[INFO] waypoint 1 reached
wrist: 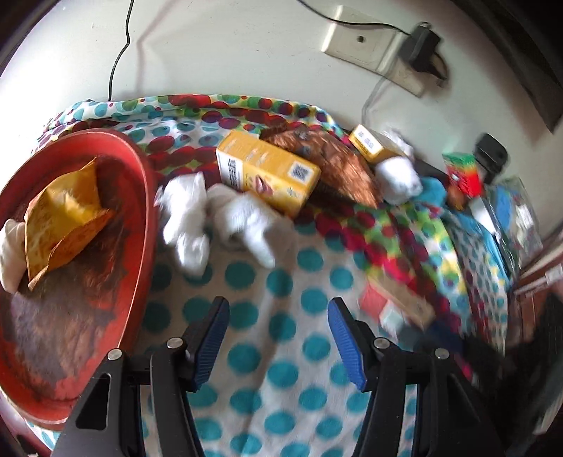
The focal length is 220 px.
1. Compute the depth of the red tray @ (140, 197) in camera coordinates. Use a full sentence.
The red tray @ (140, 197) has a depth from the camera of 0.180 metres.
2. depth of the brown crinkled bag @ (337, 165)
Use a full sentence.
From the viewpoint of this photo, the brown crinkled bag @ (337, 165) is 0.191 metres away.
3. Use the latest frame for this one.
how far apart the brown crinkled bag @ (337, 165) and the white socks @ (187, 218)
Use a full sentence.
The Euclidean distance from the brown crinkled bag @ (337, 165) to the white socks @ (187, 218) measures 0.142 metres.
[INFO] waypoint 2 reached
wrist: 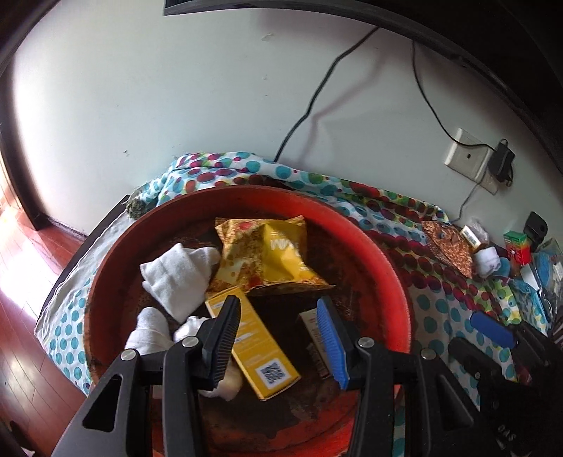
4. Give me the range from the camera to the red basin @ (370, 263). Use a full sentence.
The range from the camera to the red basin @ (370, 263) is 0.246 metres.
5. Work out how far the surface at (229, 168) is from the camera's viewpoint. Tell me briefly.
The camera depth at the surface at (229, 168) is 0.329 metres.
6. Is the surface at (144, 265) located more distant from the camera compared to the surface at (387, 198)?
no
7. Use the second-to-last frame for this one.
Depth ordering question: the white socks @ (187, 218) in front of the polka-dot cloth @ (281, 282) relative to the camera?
yes
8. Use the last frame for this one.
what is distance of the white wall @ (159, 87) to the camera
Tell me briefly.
The white wall @ (159, 87) is at a depth of 0.308 metres.
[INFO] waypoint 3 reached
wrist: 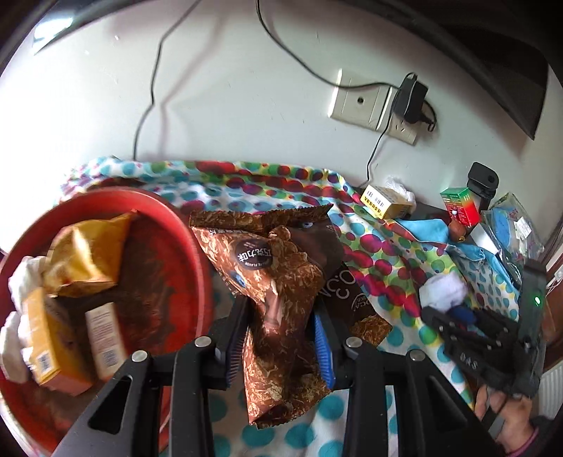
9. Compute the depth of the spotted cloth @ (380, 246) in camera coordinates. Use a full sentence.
The estimated depth of the spotted cloth @ (380, 246) from the camera is 0.274 metres.
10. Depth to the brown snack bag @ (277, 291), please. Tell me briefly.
The depth of the brown snack bag @ (277, 291) is 0.092 metres.
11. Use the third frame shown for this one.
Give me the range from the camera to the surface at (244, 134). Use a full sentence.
In camera coordinates, the surface at (244, 134) has a depth of 0.314 metres.
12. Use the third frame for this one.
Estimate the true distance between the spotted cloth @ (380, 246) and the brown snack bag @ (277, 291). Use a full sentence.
As the crow flies, the spotted cloth @ (380, 246) to the brown snack bag @ (277, 291) is 0.230 metres.
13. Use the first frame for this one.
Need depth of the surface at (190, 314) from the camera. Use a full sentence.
Looking through the camera, the surface at (190, 314) is about 0.150 metres away.
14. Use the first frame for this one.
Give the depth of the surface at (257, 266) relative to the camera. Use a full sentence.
Along the camera's viewing axis, the surface at (257, 266) is 0.180 metres out.
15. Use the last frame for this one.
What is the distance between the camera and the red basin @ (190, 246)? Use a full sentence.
The range from the camera to the red basin @ (190, 246) is 0.186 metres.
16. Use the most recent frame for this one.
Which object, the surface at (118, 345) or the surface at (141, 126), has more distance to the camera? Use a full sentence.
Given the surface at (118, 345) and the surface at (141, 126), the farther one from the lens is the surface at (141, 126).
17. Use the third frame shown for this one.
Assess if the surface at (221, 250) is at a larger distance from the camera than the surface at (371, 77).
no
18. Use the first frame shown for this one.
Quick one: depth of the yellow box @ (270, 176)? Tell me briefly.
The yellow box @ (270, 176) is at a depth of 0.167 metres.
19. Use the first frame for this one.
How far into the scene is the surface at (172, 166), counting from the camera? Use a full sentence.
Relative to the camera, the surface at (172, 166) sits at a depth of 0.205 metres.
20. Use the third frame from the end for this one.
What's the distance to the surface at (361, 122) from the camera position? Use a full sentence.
Along the camera's viewing axis, the surface at (361, 122) is 0.307 metres out.
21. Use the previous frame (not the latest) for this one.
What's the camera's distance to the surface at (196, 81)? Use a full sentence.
The camera is separated from the surface at (196, 81) by 0.300 metres.
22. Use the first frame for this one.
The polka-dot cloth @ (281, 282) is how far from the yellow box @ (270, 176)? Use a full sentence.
The Euclidean distance from the yellow box @ (270, 176) to the polka-dot cloth @ (281, 282) measures 0.087 metres.
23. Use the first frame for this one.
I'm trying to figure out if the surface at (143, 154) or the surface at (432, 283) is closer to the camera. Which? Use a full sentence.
Looking at the surface at (143, 154) and the surface at (432, 283), the camera sits closer to the surface at (143, 154).
